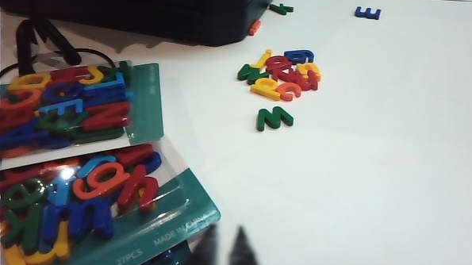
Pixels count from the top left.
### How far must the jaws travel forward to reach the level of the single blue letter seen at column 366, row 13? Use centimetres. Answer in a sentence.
To be level with the single blue letter seen at column 366, row 13, the gripper must still advance 41.7 centimeters.

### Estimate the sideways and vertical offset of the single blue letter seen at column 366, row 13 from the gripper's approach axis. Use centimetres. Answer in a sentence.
To line the gripper up with the single blue letter seen at column 366, row 13 in its own frame, it should move 14.9 centimeters to the right and 5.9 centimeters down.

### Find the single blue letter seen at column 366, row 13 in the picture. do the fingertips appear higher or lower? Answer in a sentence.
In the picture, the fingertips appear lower than the single blue letter seen at column 366, row 13.

